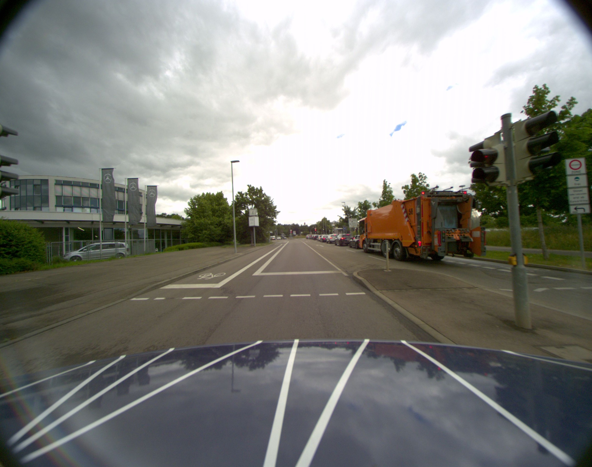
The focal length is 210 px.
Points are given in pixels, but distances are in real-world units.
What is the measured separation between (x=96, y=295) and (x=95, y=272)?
6.53m

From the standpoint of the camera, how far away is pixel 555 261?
31.3ft

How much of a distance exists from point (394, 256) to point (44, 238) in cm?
2133

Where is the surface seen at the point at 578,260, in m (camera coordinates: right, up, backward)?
(12.67, -1.13, -9.35)

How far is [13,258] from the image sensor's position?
1134 cm

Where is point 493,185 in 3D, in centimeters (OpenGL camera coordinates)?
(293, 75, -311)

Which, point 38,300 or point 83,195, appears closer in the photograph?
point 38,300

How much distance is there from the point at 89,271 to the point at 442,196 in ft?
60.3

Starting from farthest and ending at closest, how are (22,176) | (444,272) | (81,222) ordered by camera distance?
(22,176) → (81,222) → (444,272)

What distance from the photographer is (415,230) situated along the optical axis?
981cm

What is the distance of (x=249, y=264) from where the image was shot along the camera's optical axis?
12.5m

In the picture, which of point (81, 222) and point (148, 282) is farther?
point (81, 222)

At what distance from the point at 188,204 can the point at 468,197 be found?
36810 millimetres

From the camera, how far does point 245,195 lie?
35700 millimetres

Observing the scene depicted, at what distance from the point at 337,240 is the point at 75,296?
25.5 metres

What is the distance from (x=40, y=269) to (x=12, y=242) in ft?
6.01

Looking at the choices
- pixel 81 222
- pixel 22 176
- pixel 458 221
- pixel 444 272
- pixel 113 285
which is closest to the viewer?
pixel 113 285

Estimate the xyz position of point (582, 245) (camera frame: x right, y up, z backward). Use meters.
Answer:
(16.32, -0.56, -11.90)

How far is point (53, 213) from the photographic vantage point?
25.7 meters

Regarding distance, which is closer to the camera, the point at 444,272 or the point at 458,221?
the point at 444,272

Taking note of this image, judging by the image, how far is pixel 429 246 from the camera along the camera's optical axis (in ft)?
30.1

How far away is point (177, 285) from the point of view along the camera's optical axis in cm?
746

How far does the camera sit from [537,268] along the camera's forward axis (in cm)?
821
